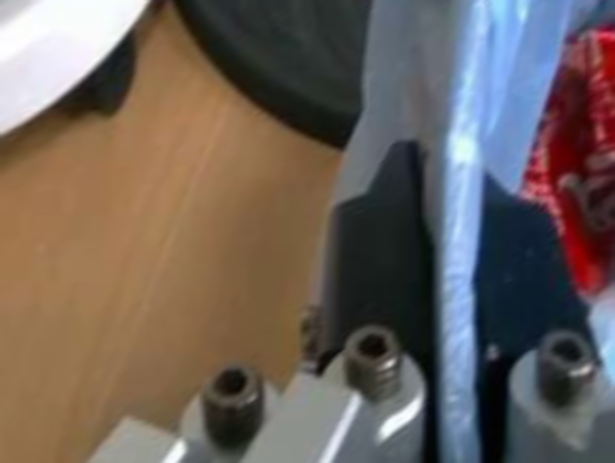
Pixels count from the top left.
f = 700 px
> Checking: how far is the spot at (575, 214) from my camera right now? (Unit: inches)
about 7.9 inches
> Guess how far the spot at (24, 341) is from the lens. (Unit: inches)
about 17.5 inches
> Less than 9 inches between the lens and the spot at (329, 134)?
no
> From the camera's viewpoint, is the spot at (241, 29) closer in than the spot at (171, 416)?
no
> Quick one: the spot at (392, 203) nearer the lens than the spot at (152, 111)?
yes
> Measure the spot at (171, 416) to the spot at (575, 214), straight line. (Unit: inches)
about 11.5 inches
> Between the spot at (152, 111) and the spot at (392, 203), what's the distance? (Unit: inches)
about 16.7 inches
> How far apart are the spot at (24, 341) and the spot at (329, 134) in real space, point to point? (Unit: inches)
about 8.7 inches
